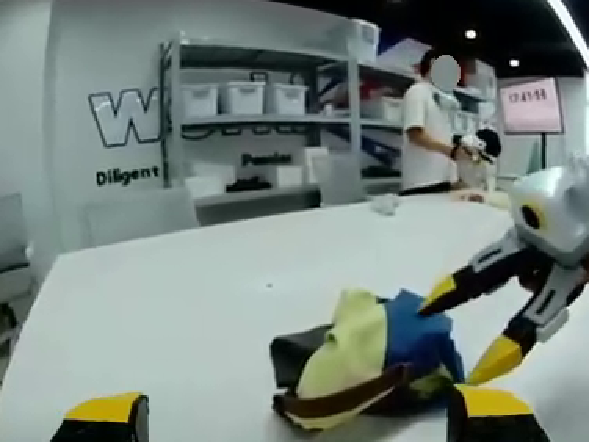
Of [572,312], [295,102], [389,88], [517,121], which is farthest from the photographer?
[389,88]

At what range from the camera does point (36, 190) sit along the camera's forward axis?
6.115 ft

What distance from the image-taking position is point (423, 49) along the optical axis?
4074 millimetres

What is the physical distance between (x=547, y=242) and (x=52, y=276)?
0.967 metres

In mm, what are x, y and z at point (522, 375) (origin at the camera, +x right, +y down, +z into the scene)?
(269, 176, 291)

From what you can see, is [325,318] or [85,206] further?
[85,206]

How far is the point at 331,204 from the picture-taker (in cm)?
235.8

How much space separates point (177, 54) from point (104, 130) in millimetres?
936

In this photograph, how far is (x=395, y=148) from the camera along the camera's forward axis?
12.628ft

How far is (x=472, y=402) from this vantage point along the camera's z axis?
0.258 ft

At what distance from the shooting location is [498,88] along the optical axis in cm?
455.9

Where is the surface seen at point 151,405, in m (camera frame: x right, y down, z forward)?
(-0.157, 0.196, 0.294)

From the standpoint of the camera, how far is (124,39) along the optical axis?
2.256 meters

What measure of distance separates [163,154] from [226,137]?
0.599 metres

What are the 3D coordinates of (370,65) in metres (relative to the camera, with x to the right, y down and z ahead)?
(0.693, -1.460, 2.794)

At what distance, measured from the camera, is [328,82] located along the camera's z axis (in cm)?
332.6

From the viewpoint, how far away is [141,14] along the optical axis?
90.16 inches

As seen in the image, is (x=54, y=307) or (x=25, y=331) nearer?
(x=25, y=331)

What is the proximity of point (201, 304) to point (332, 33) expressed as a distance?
3.189 m

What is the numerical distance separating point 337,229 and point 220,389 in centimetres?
73.1

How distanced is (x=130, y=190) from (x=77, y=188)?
46.5 centimetres

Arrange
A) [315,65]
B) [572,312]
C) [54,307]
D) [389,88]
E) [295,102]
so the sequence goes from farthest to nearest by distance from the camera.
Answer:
[389,88]
[315,65]
[295,102]
[54,307]
[572,312]
